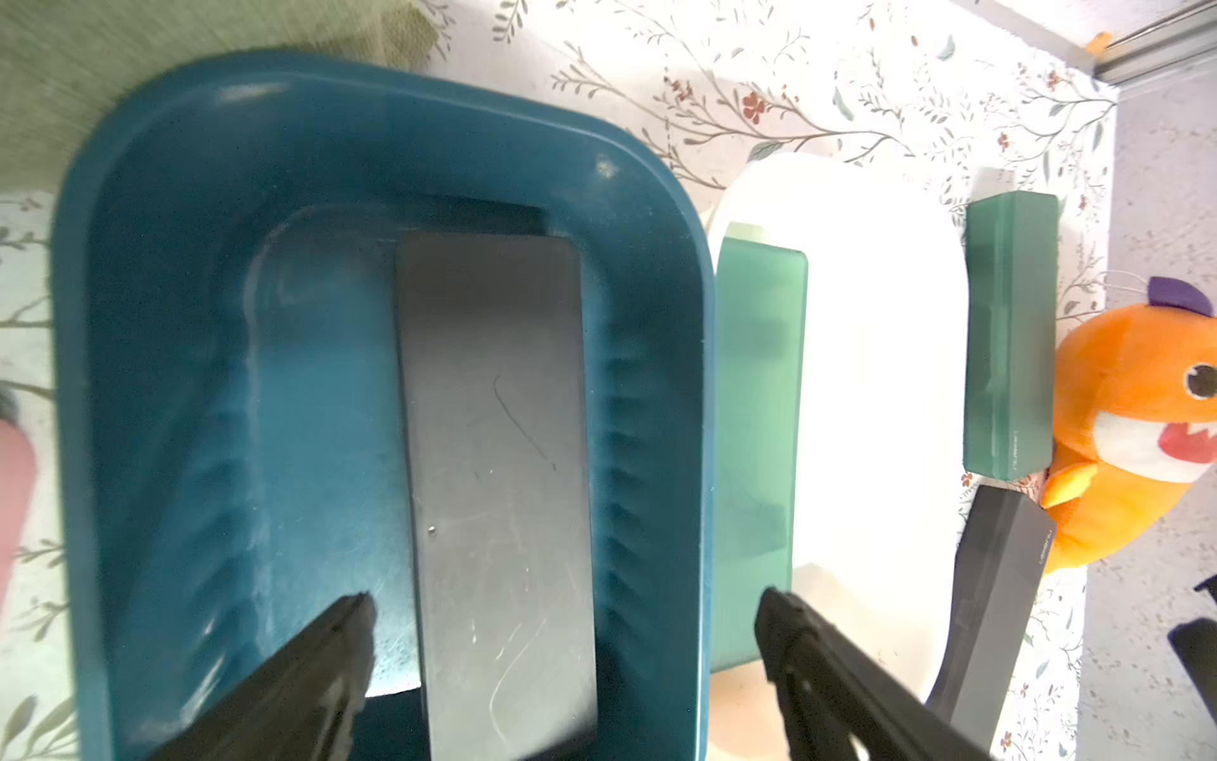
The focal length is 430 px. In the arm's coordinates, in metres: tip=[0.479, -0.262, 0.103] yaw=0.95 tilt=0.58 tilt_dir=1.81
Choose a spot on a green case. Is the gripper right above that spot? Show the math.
Green case: at (1011, 220)
Spot straight below the gripper: (509, 517)
Gap right in the picture ~ 0.361 m
Gap up in the picture ~ 0.142 m
Picture right, in the arm's axes = (cos(yaw), sin(yaw)) = (cos(0.95), sin(0.95)) = (0.582, 0.813)
Picture up, in the arm's axes = (-sin(yaw), cos(yaw)) = (-0.813, 0.582)
Move = gap right * picture right + gap up * picture up = 0.361 * (0.582, 0.813) + 0.142 * (-0.813, 0.582) = (0.095, 0.376) m
New position = tip + move = (0.479, -0.262) + (0.095, 0.376) = (0.574, 0.114) m
Distance to move = sqrt(0.095**2 + 0.376**2) = 0.388 m
Lined up (within 0.02 m)? 0.388 >= 0.02, so no
